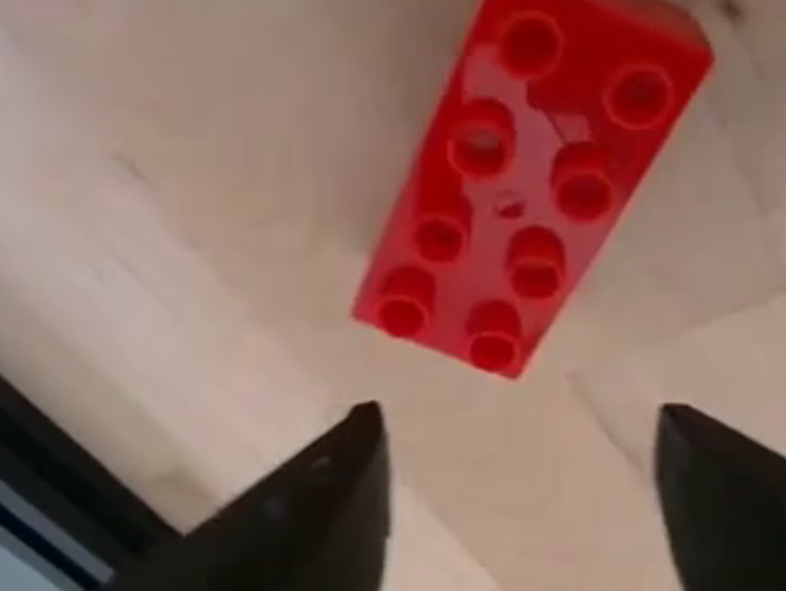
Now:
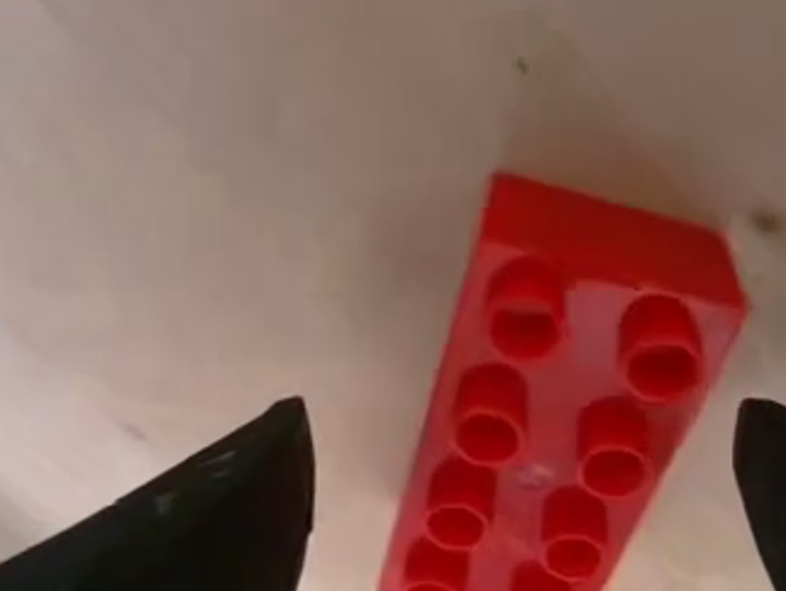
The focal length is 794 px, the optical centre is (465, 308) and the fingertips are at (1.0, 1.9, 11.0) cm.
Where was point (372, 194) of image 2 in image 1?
out of view
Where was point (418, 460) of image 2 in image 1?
[404, 196]
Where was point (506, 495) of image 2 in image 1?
[483, 217]
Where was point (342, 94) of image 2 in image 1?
out of view
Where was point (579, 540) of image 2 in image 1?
[542, 264]
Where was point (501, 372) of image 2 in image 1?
[499, 97]
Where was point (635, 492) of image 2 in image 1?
[598, 220]
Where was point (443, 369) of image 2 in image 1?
[439, 110]
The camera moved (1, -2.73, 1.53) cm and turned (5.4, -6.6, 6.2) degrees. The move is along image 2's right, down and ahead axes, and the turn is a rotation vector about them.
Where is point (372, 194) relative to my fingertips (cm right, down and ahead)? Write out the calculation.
Match in image 1: out of view, so can't triangulate
Estimated depth ≈ 10.5 cm
Right of the camera = (x - centre x) · depth / focal length = (372 - 465) · 10.5 / 794 = -1.2 cm
Down from the camera = (y - centre y) · depth / focal length = (194 - 308) · 10.5 / 794 = -1.5 cm
Offset = (right, down, depth) - fingertips = (-1.2, -1.5, 10.5) - (1.0, 1.9, 11.0) = (-2.2, -3.4, -0.5) cm
If I closed now, would that point be between the fingertips? no
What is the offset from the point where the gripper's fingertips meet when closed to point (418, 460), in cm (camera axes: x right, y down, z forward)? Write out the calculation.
Match in image 1: (404, 196)
Lens distortion: small
With the camera's turn undone = (404, 196) rotated by (-5.4, 6.6, -6.2) degrees = (488, 274)
Parallax in y = 274 - 460 = -186 px
Pixels from centre = 274 - 308 = -34 px
Depth = (focal length · move down - pixels from centre · move ahead) / parallax = (794 · (-2.73) - (-34) · 1.53) / (-186) = (-2167.62 - (-52.02)) / (-186) = -2115.6 / (-186) = 11.4 cm
Right of the camera = (x - centre x) · depth / focal length = (418 - 465) · 11.4 / 794 = -0.7 cm
Down from the camera = (y - centre y) · depth / focal length = (460 - 308) · 11.4 / 794 = 2.2 cm
Offset = (right, down, depth) - fingertips = (-0.7, 2.2, 11.4) - (1.0, 1.9, 11.0) = (-1.7, 0.3, 0.4) cm
If I closed now, would that point be between the fingertips? yes
